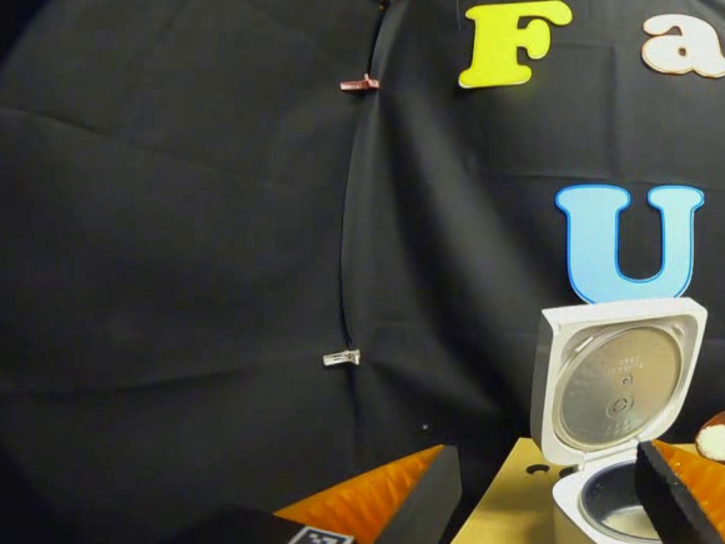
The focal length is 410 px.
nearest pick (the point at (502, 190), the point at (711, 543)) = point at (711, 543)
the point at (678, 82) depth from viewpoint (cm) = 59.6
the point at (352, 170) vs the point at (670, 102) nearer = point at (670, 102)
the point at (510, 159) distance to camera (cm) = 80.4
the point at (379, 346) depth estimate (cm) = 96.4
